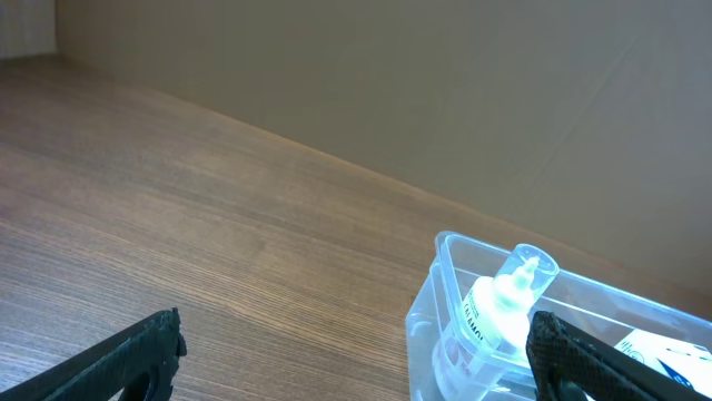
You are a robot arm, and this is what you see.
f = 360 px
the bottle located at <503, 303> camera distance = 24.2 centimetres.
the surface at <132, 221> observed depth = 33.5 centimetres.
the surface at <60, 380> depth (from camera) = 6.0 centimetres.
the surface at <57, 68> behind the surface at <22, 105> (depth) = 11.0 centimetres.
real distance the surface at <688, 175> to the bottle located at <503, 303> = 55.4 centimetres.
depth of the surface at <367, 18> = 51.2 centimetres.
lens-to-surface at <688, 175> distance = 57.2 centimetres.
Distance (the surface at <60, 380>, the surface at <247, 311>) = 24.6 centimetres.
